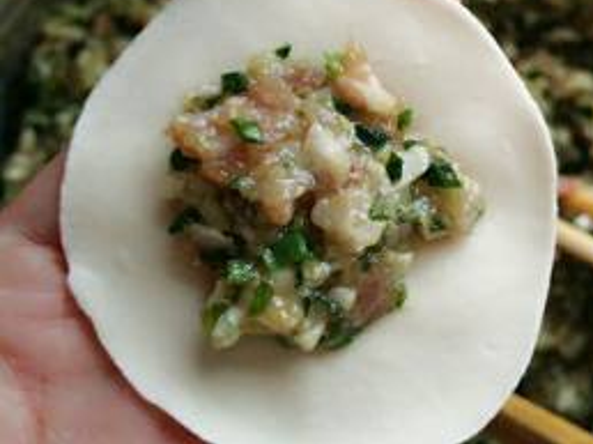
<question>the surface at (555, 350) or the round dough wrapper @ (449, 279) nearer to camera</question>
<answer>It's the round dough wrapper @ (449, 279).</answer>
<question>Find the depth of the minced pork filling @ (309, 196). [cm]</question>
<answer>Maybe 30.7 centimeters.</answer>
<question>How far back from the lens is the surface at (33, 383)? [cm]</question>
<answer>I'd estimate 32.7 centimeters.</answer>
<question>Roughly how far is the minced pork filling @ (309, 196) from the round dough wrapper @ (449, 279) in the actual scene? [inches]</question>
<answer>approx 1.3 inches</answer>
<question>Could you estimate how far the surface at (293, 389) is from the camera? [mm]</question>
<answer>It's about 318 millimeters away.</answer>
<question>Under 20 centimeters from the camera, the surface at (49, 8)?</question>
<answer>no</answer>
